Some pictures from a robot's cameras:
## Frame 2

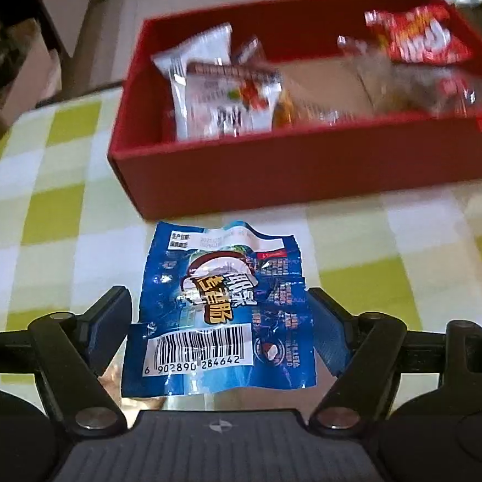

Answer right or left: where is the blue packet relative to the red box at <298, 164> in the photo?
Left.
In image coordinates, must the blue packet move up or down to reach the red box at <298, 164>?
Up.
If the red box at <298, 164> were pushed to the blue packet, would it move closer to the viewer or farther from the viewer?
Closer.
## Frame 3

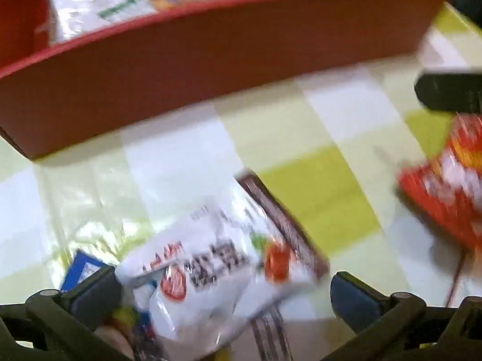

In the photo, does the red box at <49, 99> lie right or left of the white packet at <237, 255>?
Left.
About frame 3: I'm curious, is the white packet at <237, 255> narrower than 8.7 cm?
Yes.
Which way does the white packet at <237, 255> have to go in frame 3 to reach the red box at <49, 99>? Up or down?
Up.
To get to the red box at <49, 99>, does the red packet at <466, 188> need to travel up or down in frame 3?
Up.
